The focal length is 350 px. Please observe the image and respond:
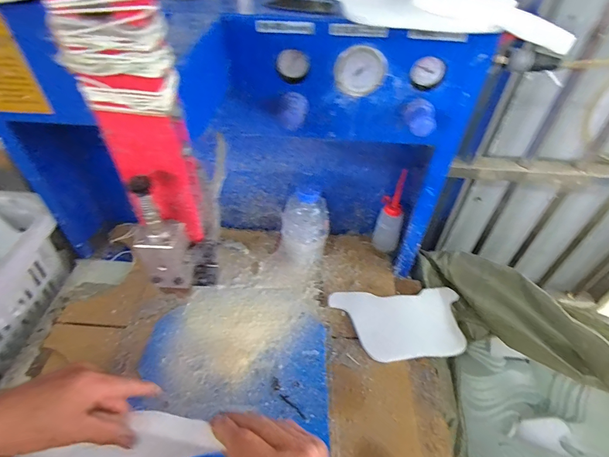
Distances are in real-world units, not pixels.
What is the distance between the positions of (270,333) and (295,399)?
0.11 metres

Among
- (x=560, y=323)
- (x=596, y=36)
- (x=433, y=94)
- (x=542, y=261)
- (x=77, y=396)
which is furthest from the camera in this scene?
(x=542, y=261)

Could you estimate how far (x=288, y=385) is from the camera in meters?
0.54

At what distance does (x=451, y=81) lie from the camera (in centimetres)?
42.2

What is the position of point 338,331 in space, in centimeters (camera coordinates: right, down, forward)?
(6.0, 17.9, 60.2)

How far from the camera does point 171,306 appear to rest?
2.060 ft

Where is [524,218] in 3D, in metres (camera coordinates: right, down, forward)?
(0.498, -0.022, 0.782)

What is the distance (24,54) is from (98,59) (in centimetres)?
26.8

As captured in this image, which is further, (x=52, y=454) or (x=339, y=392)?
(x=339, y=392)

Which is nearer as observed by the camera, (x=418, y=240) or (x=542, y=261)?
(x=418, y=240)

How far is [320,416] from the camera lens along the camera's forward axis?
1.656 feet

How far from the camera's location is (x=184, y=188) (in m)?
0.32

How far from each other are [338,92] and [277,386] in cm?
43.5

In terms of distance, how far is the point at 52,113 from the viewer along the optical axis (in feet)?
1.65

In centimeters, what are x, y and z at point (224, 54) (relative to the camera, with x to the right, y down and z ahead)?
(-9.2, -20.0, 39.7)

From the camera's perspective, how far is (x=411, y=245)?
63.1 cm

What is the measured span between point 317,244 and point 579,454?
0.65 metres

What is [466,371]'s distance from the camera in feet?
2.59

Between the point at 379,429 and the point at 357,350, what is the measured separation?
119 mm

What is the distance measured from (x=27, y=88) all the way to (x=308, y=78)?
0.38m

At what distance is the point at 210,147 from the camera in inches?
19.33

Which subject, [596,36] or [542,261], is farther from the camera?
[542,261]

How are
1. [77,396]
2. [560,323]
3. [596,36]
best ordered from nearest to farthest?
[77,396]
[596,36]
[560,323]
